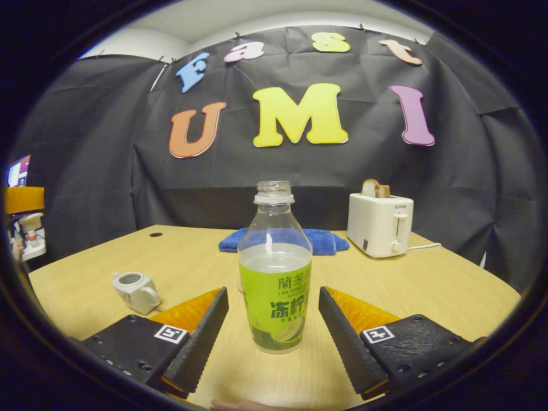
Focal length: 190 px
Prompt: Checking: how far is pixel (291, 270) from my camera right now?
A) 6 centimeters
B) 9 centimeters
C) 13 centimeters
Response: C

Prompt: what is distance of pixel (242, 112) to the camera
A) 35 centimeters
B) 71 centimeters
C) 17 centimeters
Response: B

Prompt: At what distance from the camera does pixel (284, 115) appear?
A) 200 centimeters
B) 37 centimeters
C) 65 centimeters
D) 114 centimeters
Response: C

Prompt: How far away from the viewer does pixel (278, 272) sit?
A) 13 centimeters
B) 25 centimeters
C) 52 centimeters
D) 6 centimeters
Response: A

